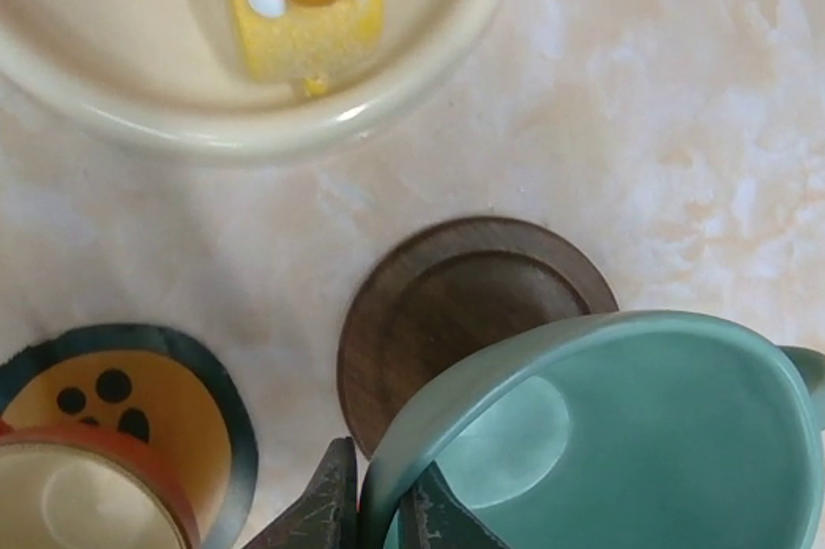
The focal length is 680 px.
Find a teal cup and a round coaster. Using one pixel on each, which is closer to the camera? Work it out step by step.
Teal cup: pixel (619, 433), depth ≈ 16.8 cm
Round coaster: pixel (485, 276), depth ≈ 20.2 cm
Depths: 16.8 < 20.2
Answer: teal cup
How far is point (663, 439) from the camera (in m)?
0.161
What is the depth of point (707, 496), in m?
0.156
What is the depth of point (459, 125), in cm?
20.0
